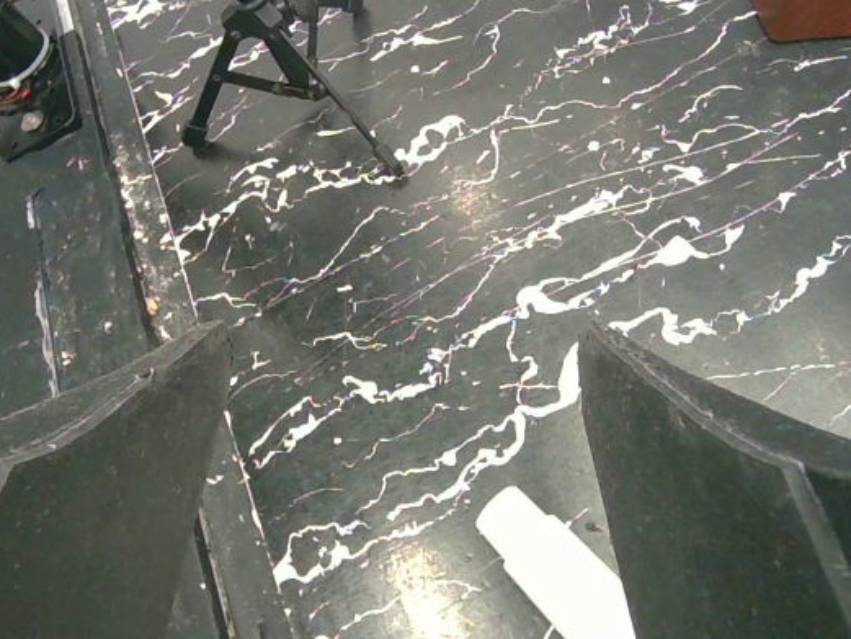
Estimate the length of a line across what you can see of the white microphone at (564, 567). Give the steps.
Actual size ≈ 3.2 cm
Edge pixels: (530, 600), (586, 546)
Size in the image = √((586 − 530)² + (600 − 546)²) = 78 px
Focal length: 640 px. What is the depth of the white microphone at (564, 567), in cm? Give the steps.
Distance = focal length × actual size ÷ size in the image = 640 × 3.2 ÷ 78 = 26.3 cm
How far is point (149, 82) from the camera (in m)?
0.505
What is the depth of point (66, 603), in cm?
7.9
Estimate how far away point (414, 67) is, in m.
0.437
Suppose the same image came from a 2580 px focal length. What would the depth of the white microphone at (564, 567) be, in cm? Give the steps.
Distance = focal length × actual size ÷ size in the image = 2580 × 3.2 ÷ 78 = 105.8 cm
